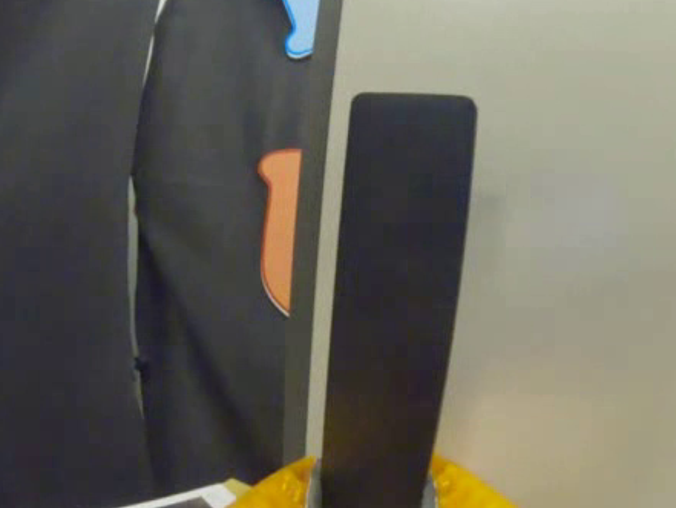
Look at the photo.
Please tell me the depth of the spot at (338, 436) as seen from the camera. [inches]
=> roughly 5.0 inches
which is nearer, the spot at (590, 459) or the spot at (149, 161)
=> the spot at (590, 459)
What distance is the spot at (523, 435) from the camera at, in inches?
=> roughly 5.4 inches
